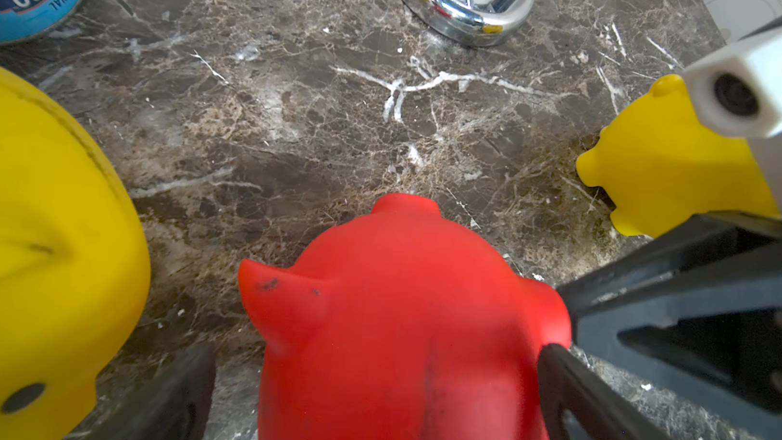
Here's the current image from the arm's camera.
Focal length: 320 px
**need to line the fingers up with the half-hidden yellow piggy bank at <32, 261>, which way, left or right?**
left

**Hey, is the red piggy bank at <401, 323> within 3.3 cm of your fingertips right now?**
yes

**In the wrist cam, what up/down offset separates the end effector's pointing axis from the half-hidden yellow piggy bank at <32, 261>? Roughly is fine.**
up by 4 cm

